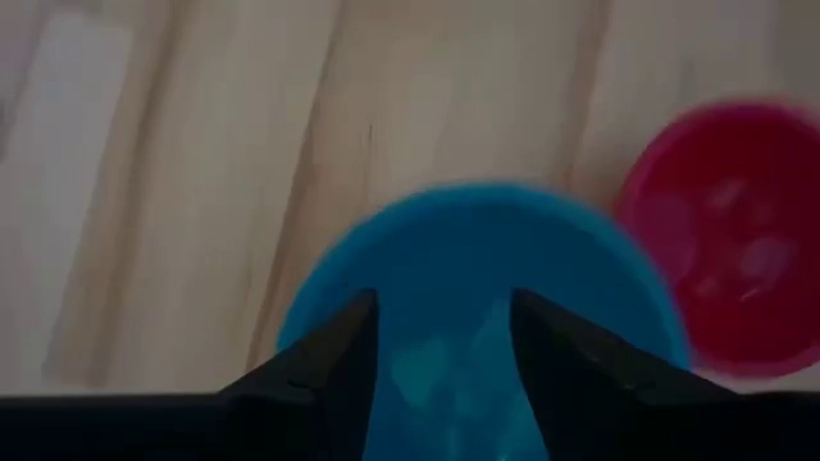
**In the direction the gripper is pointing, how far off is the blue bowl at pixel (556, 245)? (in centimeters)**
The remaining forward travel before the fingers are even with the blue bowl at pixel (556, 245) is 6.2 cm.

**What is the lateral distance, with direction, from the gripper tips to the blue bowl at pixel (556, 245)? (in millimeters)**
Relative to the jaws, the side-to-side position of the blue bowl at pixel (556, 245) is 49 mm right.

